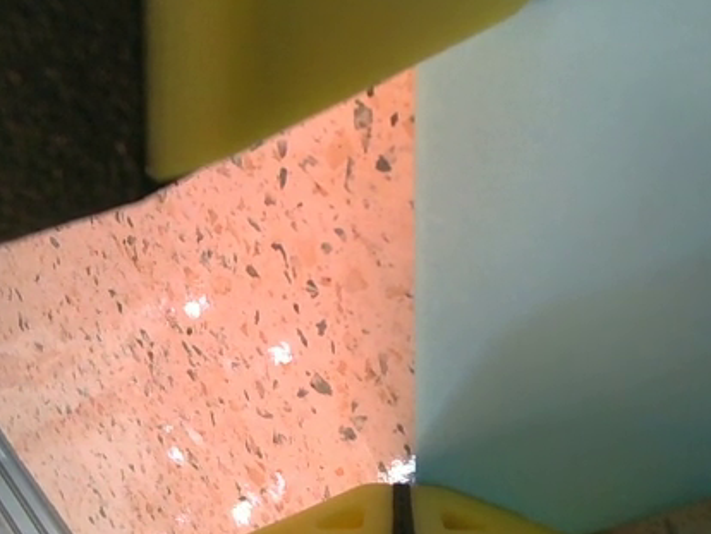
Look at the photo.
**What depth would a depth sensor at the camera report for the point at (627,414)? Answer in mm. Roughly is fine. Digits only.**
67

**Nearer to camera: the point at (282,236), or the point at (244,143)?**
point at (244,143)

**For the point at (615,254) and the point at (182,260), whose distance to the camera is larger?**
point at (182,260)

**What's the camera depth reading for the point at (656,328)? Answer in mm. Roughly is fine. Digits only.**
62

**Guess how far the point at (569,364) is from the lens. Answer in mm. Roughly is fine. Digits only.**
70

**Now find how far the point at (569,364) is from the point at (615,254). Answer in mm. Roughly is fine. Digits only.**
14

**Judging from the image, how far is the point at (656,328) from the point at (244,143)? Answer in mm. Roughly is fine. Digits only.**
44

